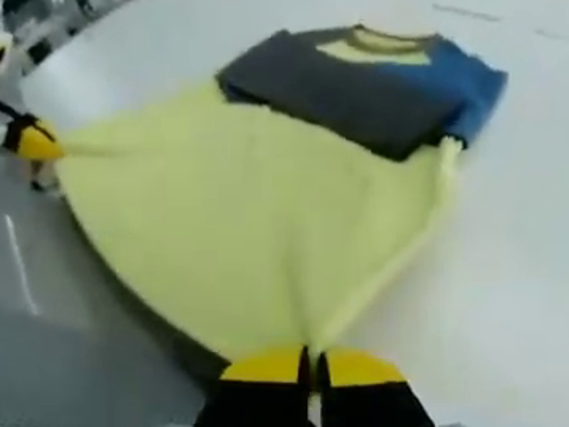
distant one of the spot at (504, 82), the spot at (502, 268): spot at (504, 82)
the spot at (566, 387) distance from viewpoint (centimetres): 12.8
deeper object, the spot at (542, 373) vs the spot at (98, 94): spot at (98, 94)
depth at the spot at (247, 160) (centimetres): 30.1
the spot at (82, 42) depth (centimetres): 109.4
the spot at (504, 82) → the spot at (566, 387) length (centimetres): 30.7
